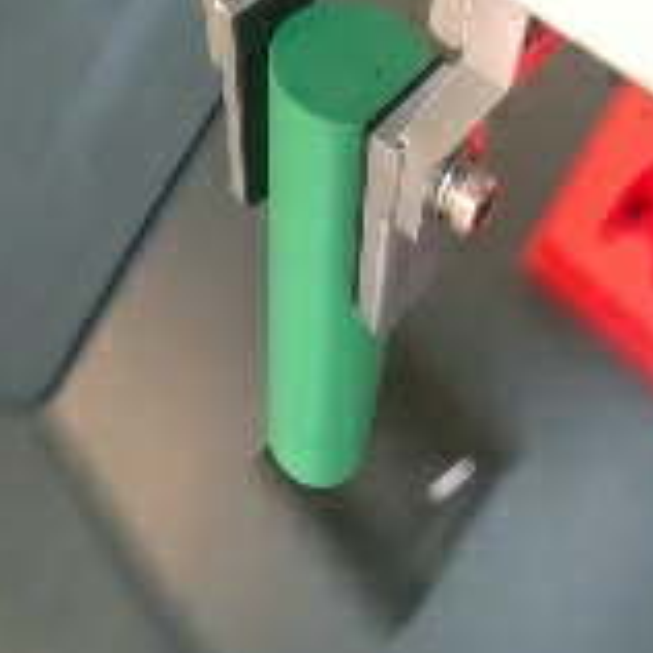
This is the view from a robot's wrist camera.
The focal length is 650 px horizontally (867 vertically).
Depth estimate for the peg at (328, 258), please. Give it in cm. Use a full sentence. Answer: From the lens, the peg at (328, 258) is about 13.7 centimetres away.
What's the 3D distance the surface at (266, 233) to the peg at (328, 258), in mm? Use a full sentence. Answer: As the crow flies, the surface at (266, 233) to the peg at (328, 258) is 333 millimetres.
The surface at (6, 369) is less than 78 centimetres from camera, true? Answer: Yes.
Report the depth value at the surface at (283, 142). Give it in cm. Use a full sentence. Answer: The distance from the camera to the surface at (283, 142) is 12.7 centimetres.
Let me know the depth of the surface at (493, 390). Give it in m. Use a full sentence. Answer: The range from the camera to the surface at (493, 390) is 0.405 metres.
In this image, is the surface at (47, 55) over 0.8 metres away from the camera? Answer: No.
